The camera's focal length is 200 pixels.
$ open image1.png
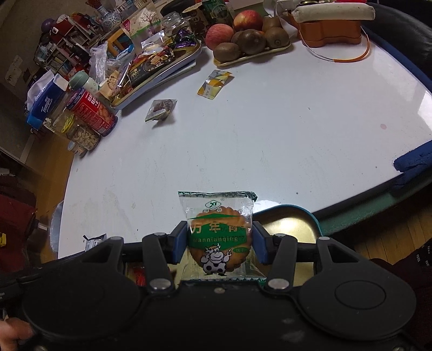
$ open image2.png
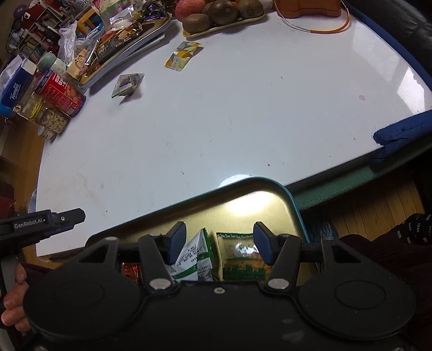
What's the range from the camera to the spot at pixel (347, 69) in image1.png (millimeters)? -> Roughly 285 mm.
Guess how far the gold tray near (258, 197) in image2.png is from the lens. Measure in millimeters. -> Roughly 217 mm.
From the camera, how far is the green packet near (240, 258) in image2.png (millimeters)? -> Roughly 188 mm.
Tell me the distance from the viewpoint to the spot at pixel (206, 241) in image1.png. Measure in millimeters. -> Roughly 125 mm.
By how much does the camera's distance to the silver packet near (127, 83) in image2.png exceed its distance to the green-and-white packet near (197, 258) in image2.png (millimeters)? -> Roughly 143 mm.
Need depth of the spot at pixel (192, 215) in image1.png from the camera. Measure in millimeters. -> Roughly 137 mm.
